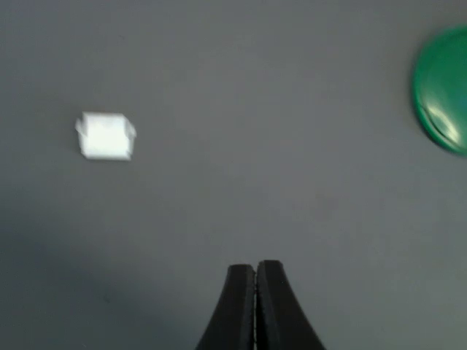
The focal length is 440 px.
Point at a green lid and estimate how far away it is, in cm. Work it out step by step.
Location: (443, 88)
Endpoints: (438, 33), (438, 145)
Size in pixels = 145 - 33 = 112 px
Physical size ≈ 7.8 cm
Distance from the camera = focal length × physical size / size in pixels = 440 × 7.8 / 112 = 30.6 cm
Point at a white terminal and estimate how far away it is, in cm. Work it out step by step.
Location: (106, 137)
Endpoints: (78, 135), (135, 137)
Size in pixels = √((135 - 78)² + (137 - 135)²) = 57 px
Physical size ≈ 3.2 cm
Distance from the camera = focal length × physical size / size in pixels = 440 × 3.2 / 57 = 24.7 cm
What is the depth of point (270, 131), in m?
0.287
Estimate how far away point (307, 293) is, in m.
0.290
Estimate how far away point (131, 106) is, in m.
0.271
